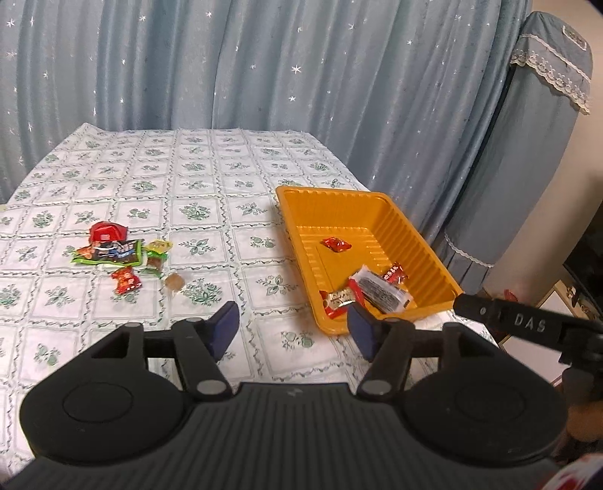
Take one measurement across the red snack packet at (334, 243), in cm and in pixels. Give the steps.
Physical span ≈ 3.9 cm
Edges: (325, 239), (346, 249)
Apparent span = √((346 − 325)² + (249 − 239)²) = 23 px
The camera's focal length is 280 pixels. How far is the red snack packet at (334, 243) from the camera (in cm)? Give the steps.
Depth = focal length × physical span / apparent span = 280 × 3.9 / 23 = 47.5 cm
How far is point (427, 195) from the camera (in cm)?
132.8
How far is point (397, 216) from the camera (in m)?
0.459
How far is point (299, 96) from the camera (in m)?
0.835
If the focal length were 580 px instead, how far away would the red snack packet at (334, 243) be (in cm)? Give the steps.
Depth = focal length × physical span / apparent span = 580 × 3.9 / 23 = 98.3 cm
